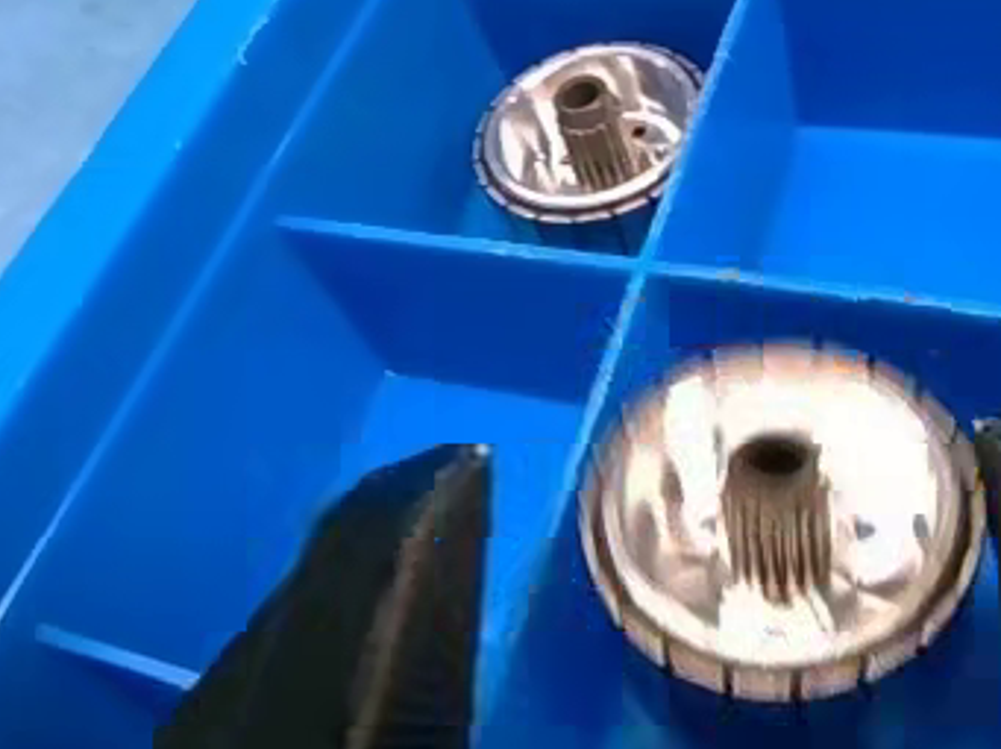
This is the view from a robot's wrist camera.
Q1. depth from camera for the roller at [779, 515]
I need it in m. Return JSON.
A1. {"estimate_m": 0.111}

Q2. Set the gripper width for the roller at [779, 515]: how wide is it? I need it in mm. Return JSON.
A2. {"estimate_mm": 40}

